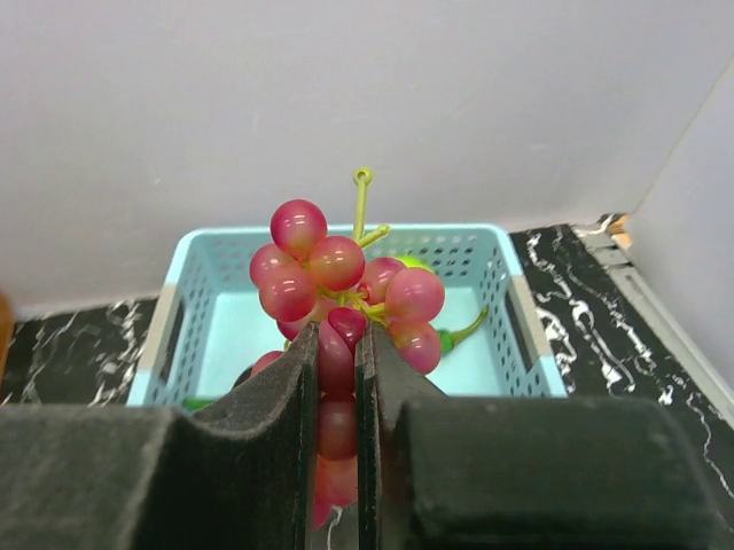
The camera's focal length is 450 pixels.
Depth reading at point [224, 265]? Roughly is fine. Approx. 432 mm
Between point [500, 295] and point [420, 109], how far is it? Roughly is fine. Approx. 180 mm
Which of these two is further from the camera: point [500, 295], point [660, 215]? Point [660, 215]
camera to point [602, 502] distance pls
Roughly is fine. Approx. 30 mm
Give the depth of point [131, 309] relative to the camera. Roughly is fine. Approx. 447 mm
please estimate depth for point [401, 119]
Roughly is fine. Approx. 402 mm
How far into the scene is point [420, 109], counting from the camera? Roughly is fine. Approx. 399 mm
